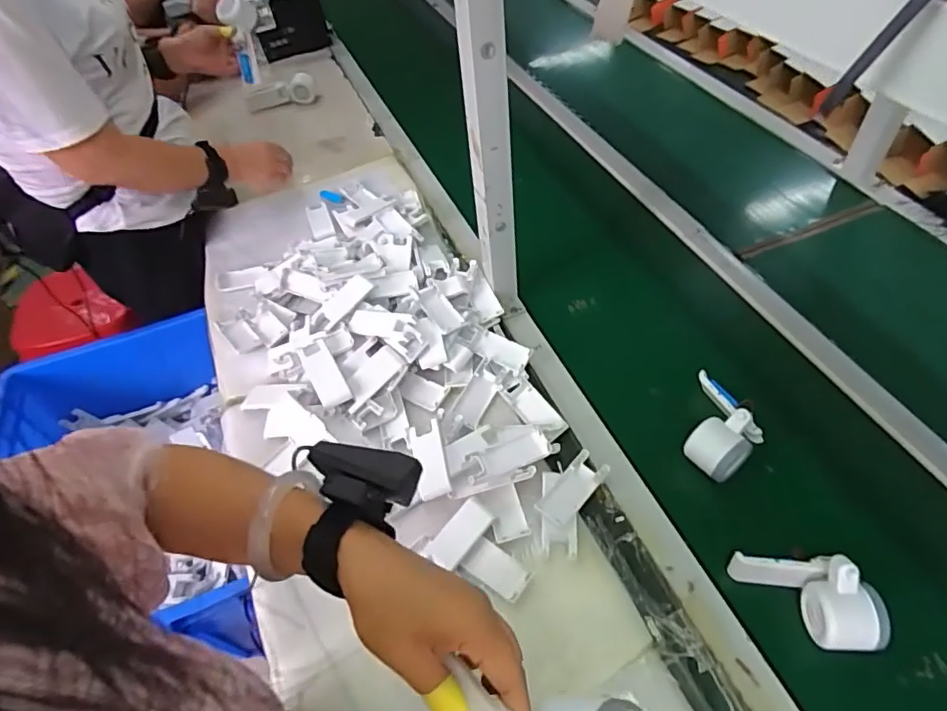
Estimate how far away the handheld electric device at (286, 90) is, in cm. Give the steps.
Endpoints: (247, 105), (315, 85)
Physical size ≈ 17.0 cm
Apparent size = √((315 - 247)² + (105 - 85)²) = 71 px
Focal length ≈ 560 px
Distance from the camera = focal length · physical size / apparent size = 560 · 17.0 / 71 = 134.1 cm
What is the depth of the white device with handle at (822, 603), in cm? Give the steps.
Endpoints: (737, 551), (866, 652)
Physical size ≈ 16.0 cm
Apparent size = √((866 - 737)² + (652 - 551)²) = 164 px
Distance from the camera = focal length · physical size / apparent size = 560 · 16.0 / 164 = 54.6 cm
